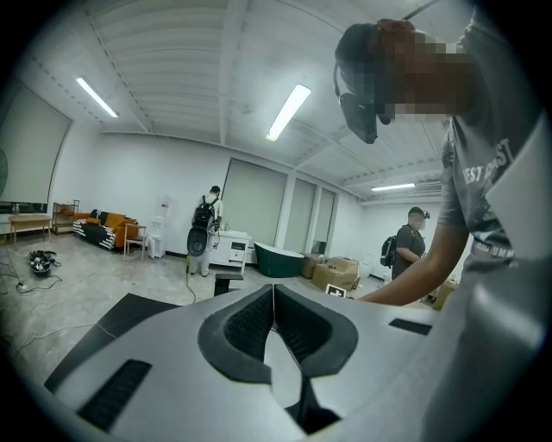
- What's the z-distance of the person at [208, 228] from the camera?
- 1.93 m.
- What's the z-distance of the point at [328, 195] from the camera?
- 4.16 m.
- What's the z-distance of the white cabinet at [232, 249] from the camera?
- 2.53 m.
- What's the z-distance of the point at [228, 120] from the camera?
- 2.04 m.
- What's the z-distance of the point at [258, 269] from the camera?
- 2.99 m.
- What's the z-distance of the point at [343, 179] from the camera?
- 3.77 m.
- How far does the camera sit from the point at [200, 290]?
- 1.67 m.
